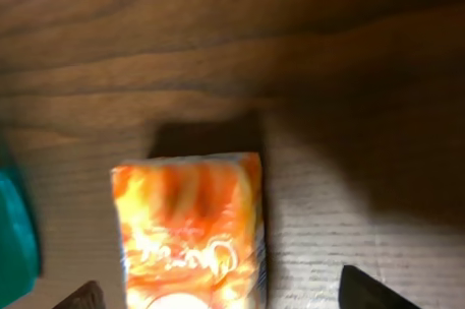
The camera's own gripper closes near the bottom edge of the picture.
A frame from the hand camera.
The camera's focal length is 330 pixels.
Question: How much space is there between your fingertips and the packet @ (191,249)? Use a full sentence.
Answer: Measured at the fingertips, my distance to the packet @ (191,249) is 22 millimetres.

